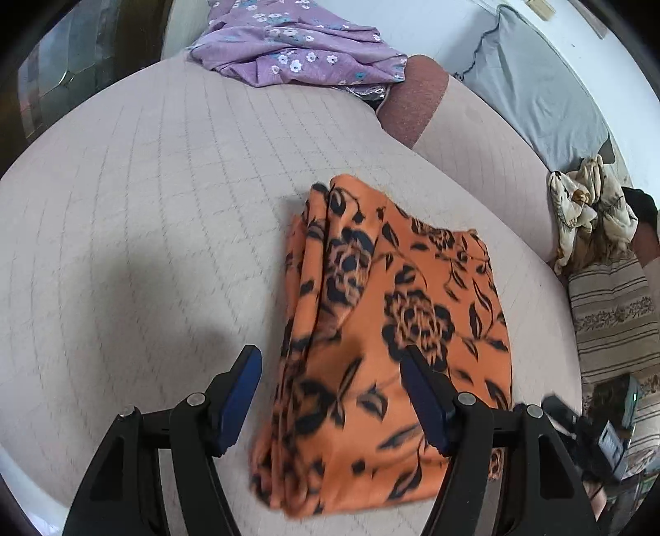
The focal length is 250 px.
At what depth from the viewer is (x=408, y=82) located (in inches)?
17.28

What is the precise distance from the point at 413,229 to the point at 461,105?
487 mm

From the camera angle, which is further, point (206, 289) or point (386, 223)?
point (386, 223)

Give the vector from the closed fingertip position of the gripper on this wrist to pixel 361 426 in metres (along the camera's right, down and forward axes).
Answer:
(0.020, 0.051, 0.003)

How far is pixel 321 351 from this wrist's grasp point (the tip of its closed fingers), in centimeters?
1.4

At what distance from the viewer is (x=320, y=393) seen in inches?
5.06

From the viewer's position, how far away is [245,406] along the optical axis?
8.5cm

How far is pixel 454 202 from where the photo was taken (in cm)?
44.6

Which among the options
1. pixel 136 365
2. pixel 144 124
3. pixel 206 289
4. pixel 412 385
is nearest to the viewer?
pixel 412 385

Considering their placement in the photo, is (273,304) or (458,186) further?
(458,186)

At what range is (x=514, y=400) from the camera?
289mm

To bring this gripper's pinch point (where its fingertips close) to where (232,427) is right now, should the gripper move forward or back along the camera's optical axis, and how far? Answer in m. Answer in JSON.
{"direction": "back", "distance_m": 0.060}

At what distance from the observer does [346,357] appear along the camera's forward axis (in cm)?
14.4

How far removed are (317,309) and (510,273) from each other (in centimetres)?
50.2

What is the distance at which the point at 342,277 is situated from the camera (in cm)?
16.7

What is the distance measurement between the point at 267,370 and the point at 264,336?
0.03 metres

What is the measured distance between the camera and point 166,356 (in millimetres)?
139

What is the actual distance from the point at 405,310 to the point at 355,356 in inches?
2.33

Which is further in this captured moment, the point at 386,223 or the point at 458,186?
the point at 458,186

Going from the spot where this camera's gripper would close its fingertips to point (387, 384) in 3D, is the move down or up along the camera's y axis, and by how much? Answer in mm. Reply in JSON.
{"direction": "down", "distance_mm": 29}

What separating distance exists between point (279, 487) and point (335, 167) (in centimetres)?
34.2

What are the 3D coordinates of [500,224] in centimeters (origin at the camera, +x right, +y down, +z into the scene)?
(46.2, -16.0, 55.7)

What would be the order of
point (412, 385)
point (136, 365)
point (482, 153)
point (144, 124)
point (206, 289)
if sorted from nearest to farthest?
1. point (412, 385)
2. point (136, 365)
3. point (206, 289)
4. point (144, 124)
5. point (482, 153)

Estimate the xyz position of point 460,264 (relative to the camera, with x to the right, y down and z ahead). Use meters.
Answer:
(0.140, -0.021, 0.246)

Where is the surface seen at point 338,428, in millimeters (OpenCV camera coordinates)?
(5, 81, 126)

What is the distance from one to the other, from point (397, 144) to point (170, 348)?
53.4 centimetres

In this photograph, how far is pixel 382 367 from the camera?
0.15 meters
